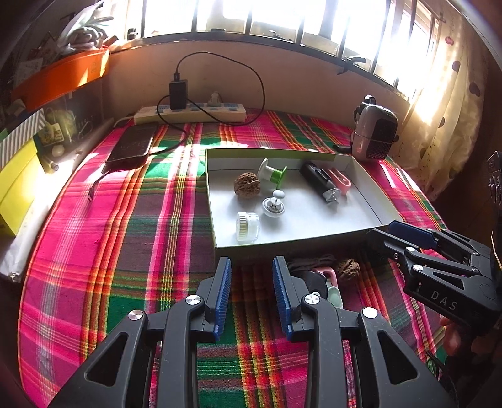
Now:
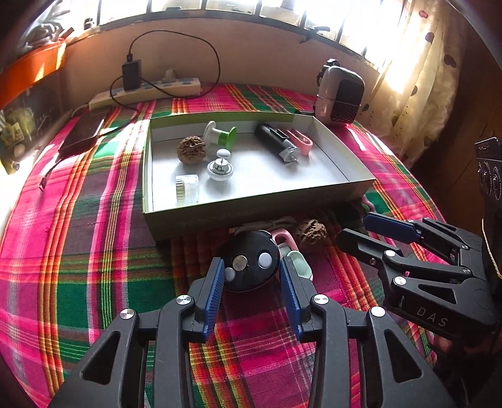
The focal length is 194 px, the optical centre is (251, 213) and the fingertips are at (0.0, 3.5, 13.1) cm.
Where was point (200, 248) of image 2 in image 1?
[256, 278]
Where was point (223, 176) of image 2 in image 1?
[276, 214]
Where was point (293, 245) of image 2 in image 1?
[334, 281]
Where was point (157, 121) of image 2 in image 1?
[213, 151]
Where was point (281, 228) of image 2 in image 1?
[325, 265]
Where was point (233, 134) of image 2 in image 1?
[284, 173]
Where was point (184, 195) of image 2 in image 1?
[246, 231]
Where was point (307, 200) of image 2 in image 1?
[347, 242]
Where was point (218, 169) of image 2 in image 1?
[272, 207]
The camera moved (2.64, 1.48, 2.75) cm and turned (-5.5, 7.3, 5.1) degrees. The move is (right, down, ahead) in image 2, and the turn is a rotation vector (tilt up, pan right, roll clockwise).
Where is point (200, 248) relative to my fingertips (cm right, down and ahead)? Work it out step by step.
Match in image 1: (256, 278)
Lens distortion: too large to triangulate
Depth ~ 14.2 cm
Right of the camera ~ -3.8 cm
Down from the camera ~ 2.7 cm
Offset = (right, down, depth) - fingertips = (-3.8, 2.7, 14.2) - (0.0, 3.5, 13.1) = (-3.8, -0.8, 1.1) cm
Between the fingers? maybe
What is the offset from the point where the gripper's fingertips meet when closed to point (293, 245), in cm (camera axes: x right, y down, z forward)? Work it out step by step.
Match in image 1: (334, 281)
Lens distortion: too large to triangulate
Depth ~ 13.6 cm
Right of the camera ~ 3.1 cm
Down from the camera ~ 2.3 cm
Offset = (right, down, depth) - fingertips = (3.1, 2.3, 13.6) - (0.0, 3.5, 13.1) = (3.1, -1.2, 0.5) cm
Between the fingers? maybe
